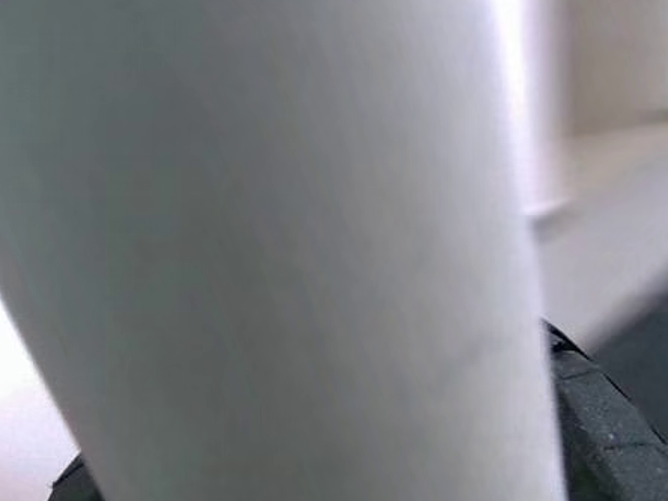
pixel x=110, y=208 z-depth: 1.7 in
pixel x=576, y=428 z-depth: 2.5 in
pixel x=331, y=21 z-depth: 1.7 in
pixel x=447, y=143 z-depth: 1.9 in
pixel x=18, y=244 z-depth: 1.9 in
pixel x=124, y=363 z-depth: 2.0 in
